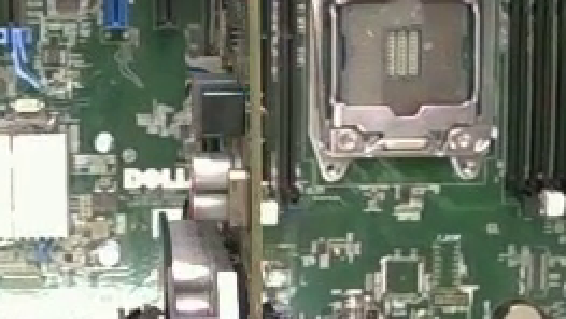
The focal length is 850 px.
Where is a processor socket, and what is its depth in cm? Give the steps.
Position in the image: (405, 18)
Opposite edges: (310, 52), (493, 52)
Apparent size = 493 − 310 = 183 px
Actual size ≈ 7.6 cm
Depth = focal length × actual size ÷ apparent size = 850 × 7.6 ÷ 183 = 35.3 cm
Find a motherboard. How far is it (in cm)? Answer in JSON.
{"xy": [41, 26], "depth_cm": 33.9}
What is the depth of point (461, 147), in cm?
34.4
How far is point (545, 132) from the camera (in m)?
0.345
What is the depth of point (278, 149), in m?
0.342
